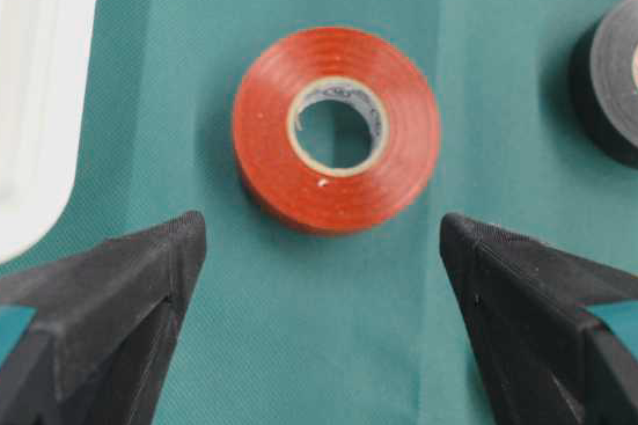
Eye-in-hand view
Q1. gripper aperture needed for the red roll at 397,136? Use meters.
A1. 0.074 meters or so.

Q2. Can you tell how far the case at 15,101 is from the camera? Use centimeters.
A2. I'd estimate 26.1 centimeters.

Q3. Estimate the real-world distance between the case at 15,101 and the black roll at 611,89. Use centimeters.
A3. My estimate is 22.0 centimeters.

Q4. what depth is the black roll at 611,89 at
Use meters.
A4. It's about 0.280 meters away.

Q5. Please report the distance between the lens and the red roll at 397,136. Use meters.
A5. Roughly 0.264 meters.

